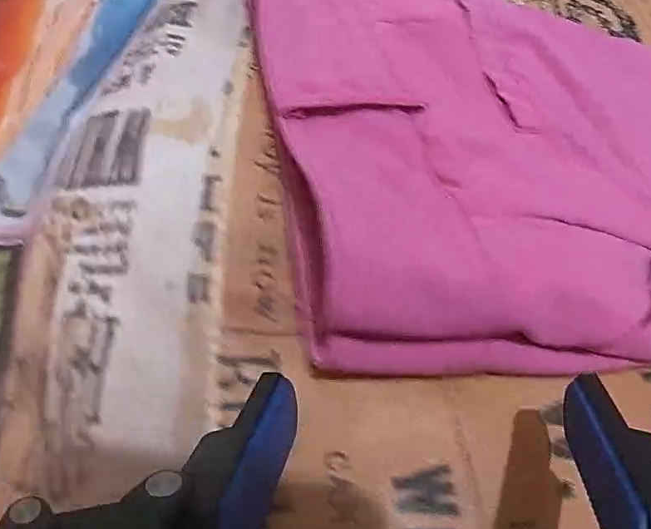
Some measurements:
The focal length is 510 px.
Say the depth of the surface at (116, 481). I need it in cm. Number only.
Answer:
11.2
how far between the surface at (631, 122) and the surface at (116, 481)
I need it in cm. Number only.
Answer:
30.9
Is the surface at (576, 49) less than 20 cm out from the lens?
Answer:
No
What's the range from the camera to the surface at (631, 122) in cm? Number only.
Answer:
25.7
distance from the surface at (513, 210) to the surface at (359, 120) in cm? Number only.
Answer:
6.4
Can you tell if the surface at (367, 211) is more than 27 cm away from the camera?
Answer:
No
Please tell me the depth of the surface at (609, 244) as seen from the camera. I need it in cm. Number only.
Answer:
17.1
